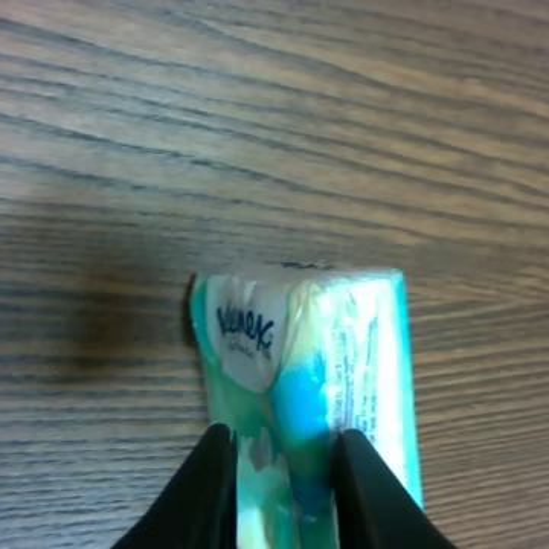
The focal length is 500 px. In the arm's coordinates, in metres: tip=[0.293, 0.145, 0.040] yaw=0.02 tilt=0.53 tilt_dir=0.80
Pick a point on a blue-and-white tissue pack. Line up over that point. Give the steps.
Blue-and-white tissue pack: at (302, 333)
Where the gripper would land: (299, 453)
Offset right in the image ≈ -0.001 m
Offset up in the image ≈ 0.025 m
Image right, in the arm's axes = (cos(yaw), sin(yaw)) = (cos(0.02), sin(0.02)) = (1.000, 0.020)
Image up, in the arm's axes = (-sin(yaw), cos(yaw)) = (-0.020, 1.000)
Move = offset right · image right + offset up · image up = -0.001 · (1.000, 0.020) + 0.025 · (-0.020, 1.000) = (-0.002, 0.025) m
Target = tip + move = (0.293, 0.145) + (-0.002, 0.025) = (0.291, 0.170) m
Length of the move = √((-0.002)² + 0.025²) = 0.025 m
Lined up before moving (within 0.02 m)? 0.025 ≥ 0.02, so no
